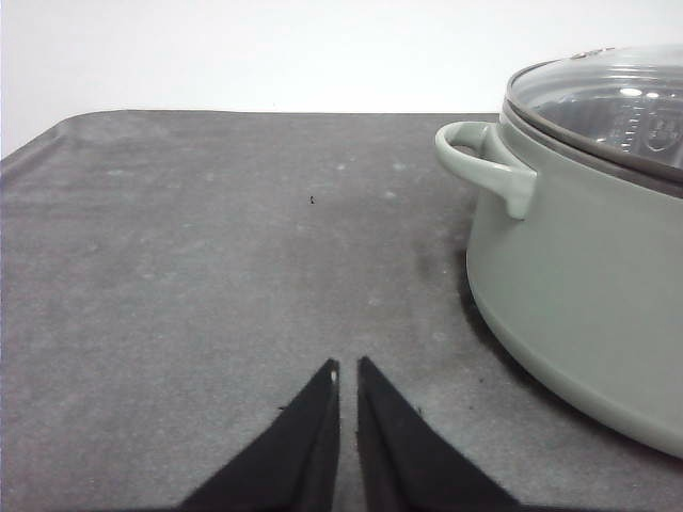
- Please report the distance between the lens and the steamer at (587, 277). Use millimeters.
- It's roughly 206 millimeters from the lens.
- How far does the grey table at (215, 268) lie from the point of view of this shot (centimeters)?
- Around 36.9 centimeters.
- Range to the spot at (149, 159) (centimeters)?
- Somewhere near 54.9 centimeters.
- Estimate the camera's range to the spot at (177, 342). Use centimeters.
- Roughly 30.0 centimeters.
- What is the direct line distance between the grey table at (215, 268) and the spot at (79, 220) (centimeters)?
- Approximately 15.3 centimeters.
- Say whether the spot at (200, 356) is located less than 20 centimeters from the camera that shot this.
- no
